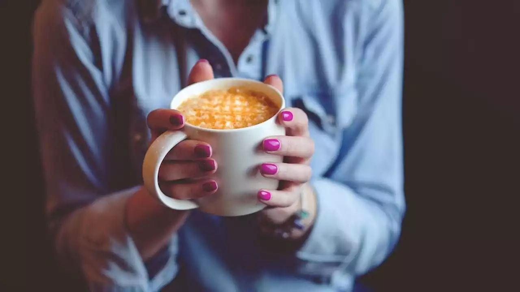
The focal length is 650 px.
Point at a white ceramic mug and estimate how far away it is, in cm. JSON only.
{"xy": [226, 153], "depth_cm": 50.4}
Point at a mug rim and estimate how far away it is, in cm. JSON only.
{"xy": [232, 79], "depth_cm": 57.8}
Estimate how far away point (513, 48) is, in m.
0.675
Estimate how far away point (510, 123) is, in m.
0.698
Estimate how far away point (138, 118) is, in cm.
70.2
